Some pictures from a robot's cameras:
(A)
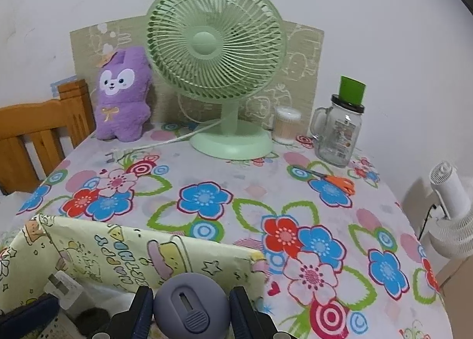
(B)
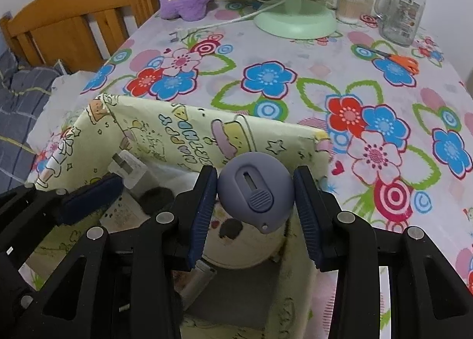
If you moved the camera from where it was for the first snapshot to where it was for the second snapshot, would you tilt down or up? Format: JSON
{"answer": "down"}
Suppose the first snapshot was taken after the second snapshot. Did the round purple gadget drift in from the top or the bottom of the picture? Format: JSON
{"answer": "the top"}
